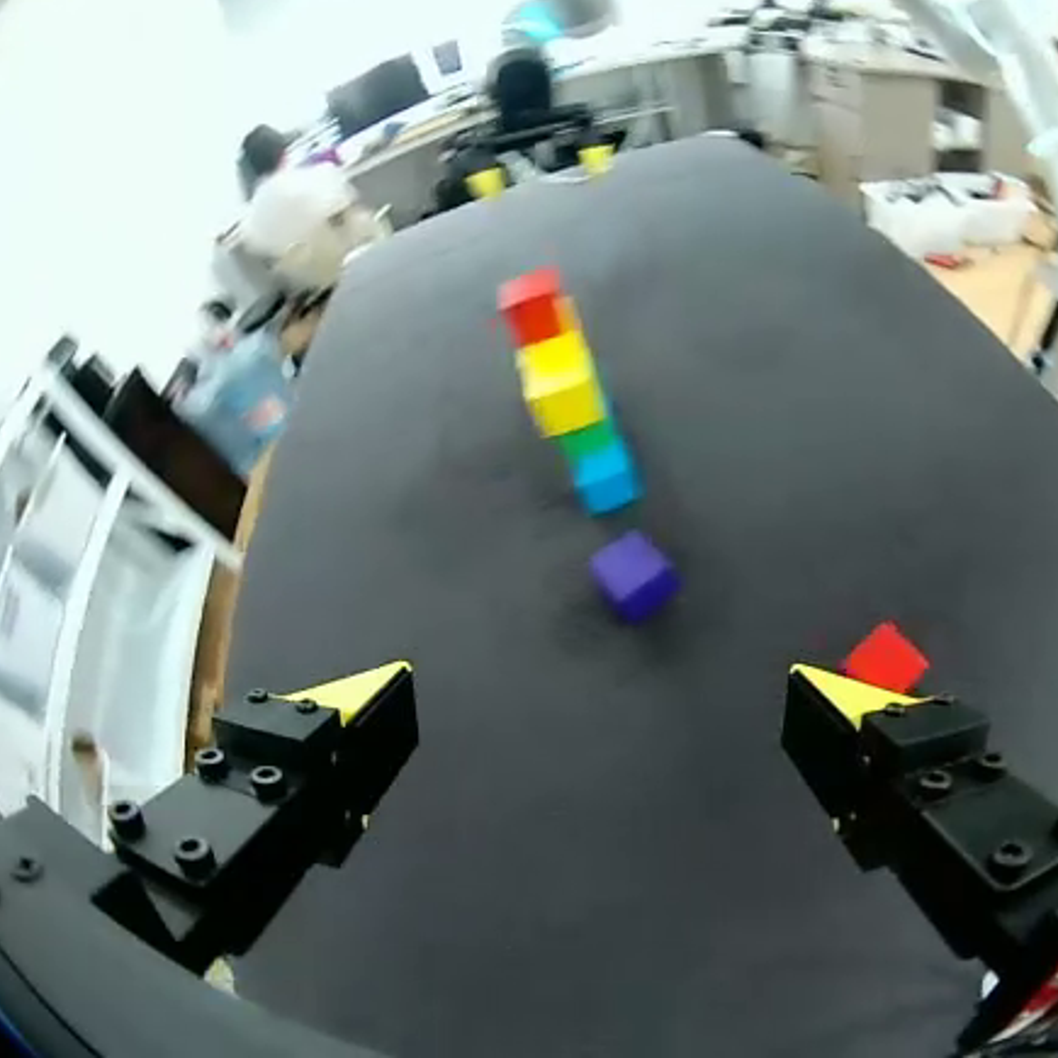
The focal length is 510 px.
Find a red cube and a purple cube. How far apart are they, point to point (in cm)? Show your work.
Red cube: pixel (886, 655), depth ≈ 19.4 cm
Purple cube: pixel (631, 577), depth ≈ 25.3 cm
Difference across the image ≈ 11.6 cm
Depth difference = 25.3 - 19.4 = 5.9 cm
Distance = sqrt(difference across the image^2 + depth difference^2) = sqrt(11.6^2 + 5.9^2) = 13.0 cm
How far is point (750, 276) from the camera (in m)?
0.435
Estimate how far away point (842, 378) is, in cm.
33.5
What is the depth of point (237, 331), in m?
1.802
